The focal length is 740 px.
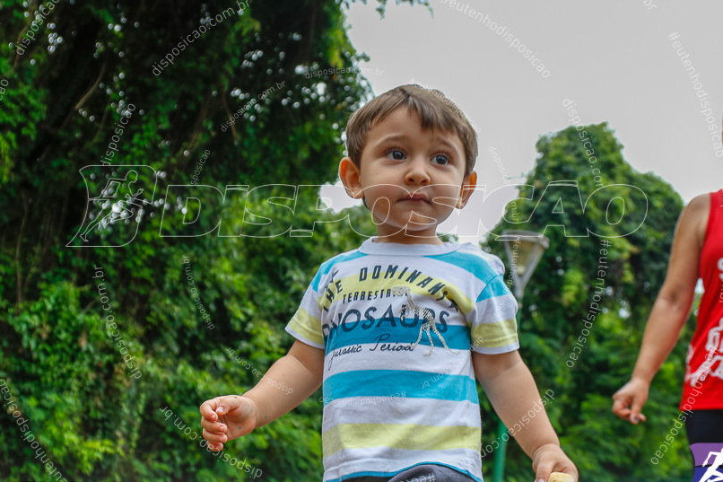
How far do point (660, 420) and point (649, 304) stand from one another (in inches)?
39.7

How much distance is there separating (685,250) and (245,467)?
3.22 metres

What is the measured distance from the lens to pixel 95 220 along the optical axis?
423 cm

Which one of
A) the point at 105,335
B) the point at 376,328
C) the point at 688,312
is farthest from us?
the point at 105,335

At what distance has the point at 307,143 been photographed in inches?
197

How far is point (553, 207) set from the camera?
5469mm

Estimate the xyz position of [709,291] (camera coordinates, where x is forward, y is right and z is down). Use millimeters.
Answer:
(2005, 939, 135)

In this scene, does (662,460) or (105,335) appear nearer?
(105,335)

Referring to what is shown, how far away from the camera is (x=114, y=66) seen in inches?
172

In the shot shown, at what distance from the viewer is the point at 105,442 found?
4.04m

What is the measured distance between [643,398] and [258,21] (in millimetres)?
3414

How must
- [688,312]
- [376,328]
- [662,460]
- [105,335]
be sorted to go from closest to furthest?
[376,328] → [688,312] → [105,335] → [662,460]

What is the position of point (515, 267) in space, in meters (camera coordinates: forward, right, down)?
(4.50, 0.94, 0.16)

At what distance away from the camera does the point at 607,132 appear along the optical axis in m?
4.23

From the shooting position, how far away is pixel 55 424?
3809mm

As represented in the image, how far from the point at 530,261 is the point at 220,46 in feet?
7.51

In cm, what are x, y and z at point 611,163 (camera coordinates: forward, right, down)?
(469, 158, -49)

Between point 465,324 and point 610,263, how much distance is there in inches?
200

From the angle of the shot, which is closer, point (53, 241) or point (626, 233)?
point (53, 241)

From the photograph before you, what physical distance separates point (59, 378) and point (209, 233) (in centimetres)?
133

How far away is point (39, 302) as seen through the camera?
3.91 metres

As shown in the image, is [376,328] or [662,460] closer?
[376,328]

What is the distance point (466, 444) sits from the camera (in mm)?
1304
